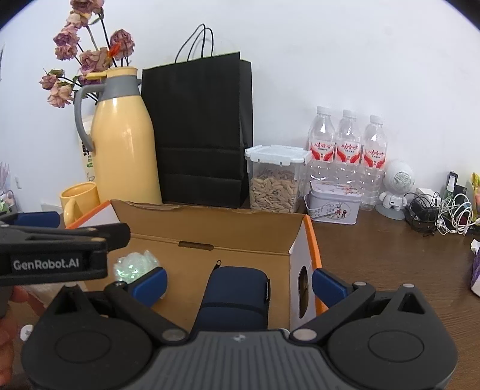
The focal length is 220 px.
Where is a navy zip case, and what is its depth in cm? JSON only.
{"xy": [235, 295], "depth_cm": 21.4}
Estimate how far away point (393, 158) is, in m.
0.447
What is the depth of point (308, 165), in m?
0.441
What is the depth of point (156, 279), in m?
0.112
